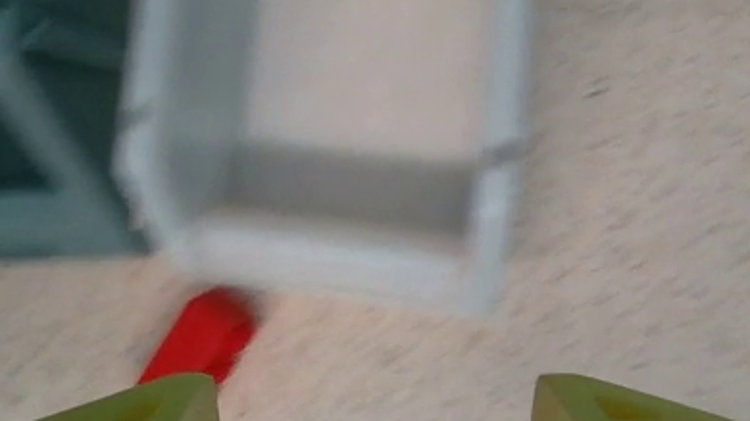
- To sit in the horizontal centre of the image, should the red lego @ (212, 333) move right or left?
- Right.
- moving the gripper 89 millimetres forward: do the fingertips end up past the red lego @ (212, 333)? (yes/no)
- No.
